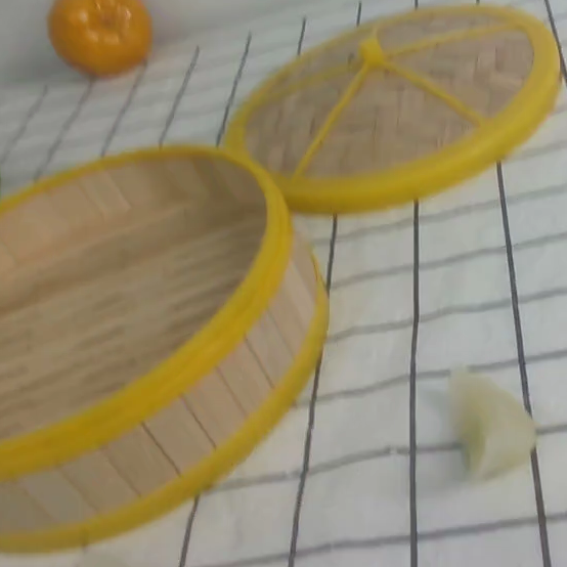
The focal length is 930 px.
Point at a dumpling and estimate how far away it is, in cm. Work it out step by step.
Position in the image: (490, 420)
Opposite edges: (477, 375), (509, 469)
Size in pixels = √((509 - 477)² + (469 - 375)²) = 99 px
Actual size ≈ 3.9 cm
Distance = focal length × actual size / size in pixels = 930 × 3.9 / 99 = 36.6 cm
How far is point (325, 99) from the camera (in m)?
0.58
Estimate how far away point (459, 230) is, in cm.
48.3
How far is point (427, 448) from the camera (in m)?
0.38
